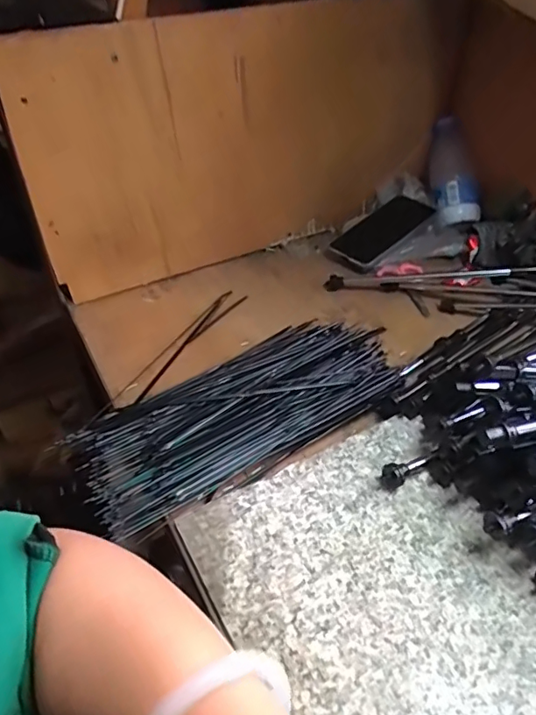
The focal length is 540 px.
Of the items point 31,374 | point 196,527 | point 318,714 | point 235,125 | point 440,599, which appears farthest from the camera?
point 31,374

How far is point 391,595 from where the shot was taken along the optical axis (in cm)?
37.2

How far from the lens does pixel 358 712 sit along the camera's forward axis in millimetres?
320

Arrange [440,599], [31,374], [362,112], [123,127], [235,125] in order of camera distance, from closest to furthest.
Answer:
[440,599] < [123,127] < [235,125] < [362,112] < [31,374]

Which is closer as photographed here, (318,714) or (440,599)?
(318,714)

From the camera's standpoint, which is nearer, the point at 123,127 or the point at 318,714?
the point at 318,714

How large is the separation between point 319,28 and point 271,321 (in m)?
0.331

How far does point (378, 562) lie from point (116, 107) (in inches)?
19.90

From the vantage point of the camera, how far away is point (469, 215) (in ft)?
2.479

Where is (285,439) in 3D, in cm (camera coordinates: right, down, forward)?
(1.5, 7.4, 48.5)

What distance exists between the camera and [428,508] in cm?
42.6

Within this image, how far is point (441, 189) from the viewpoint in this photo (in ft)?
2.493

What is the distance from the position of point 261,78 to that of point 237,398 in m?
0.375

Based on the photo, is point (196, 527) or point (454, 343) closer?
point (196, 527)

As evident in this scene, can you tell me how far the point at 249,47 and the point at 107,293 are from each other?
338mm

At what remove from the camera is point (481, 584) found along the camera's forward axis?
378mm

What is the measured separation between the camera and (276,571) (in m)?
0.386

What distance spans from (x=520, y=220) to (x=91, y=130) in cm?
52.6

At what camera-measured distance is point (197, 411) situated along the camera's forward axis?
498 mm

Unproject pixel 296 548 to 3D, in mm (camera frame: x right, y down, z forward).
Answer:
(21, 143, 401)

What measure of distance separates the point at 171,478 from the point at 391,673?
21.3 centimetres

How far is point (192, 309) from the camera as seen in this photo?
674 mm

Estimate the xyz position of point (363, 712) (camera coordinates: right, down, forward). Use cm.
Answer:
(5.7, 21.2, 32.0)
